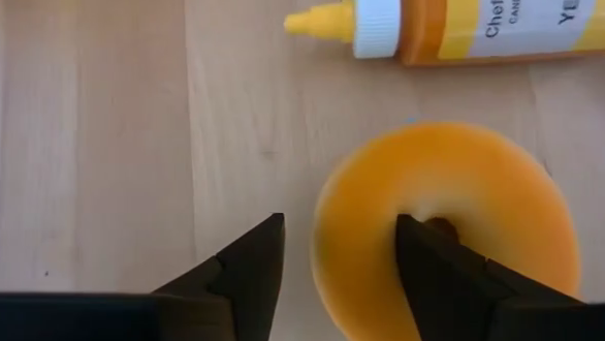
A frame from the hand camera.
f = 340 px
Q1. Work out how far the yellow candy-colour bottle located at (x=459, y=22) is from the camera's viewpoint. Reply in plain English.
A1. 10.7 cm from the camera.

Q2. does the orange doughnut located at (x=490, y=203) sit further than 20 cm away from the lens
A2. No

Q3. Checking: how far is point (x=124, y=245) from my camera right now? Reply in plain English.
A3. It's about 13.0 cm away.

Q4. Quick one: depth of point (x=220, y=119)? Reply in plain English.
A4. About 13.7 cm from the camera.

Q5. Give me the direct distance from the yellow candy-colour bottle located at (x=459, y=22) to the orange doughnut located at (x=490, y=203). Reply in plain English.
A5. About 5.9 cm.

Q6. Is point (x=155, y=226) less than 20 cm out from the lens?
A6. Yes

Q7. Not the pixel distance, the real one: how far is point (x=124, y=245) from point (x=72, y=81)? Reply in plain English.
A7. Best guess: 7.4 cm.

